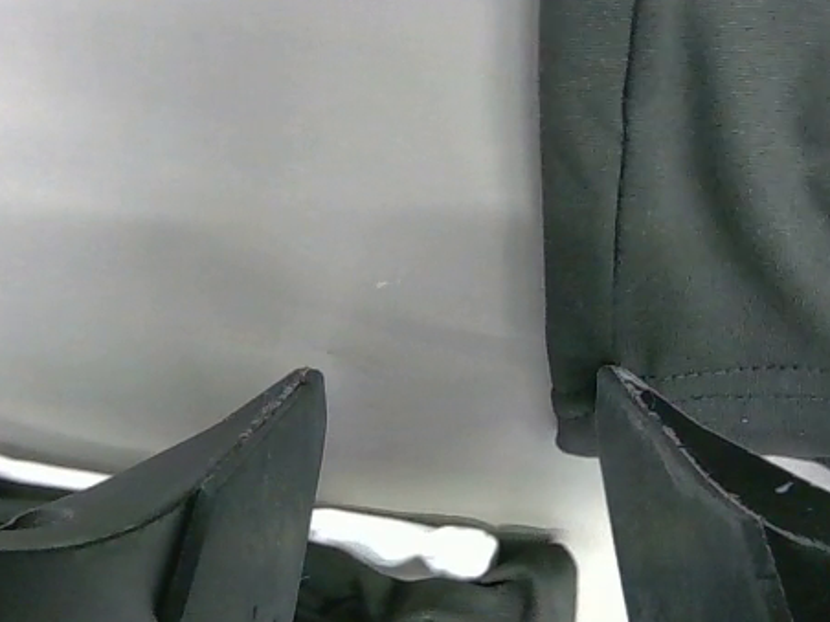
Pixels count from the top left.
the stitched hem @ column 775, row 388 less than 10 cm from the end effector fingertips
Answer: yes
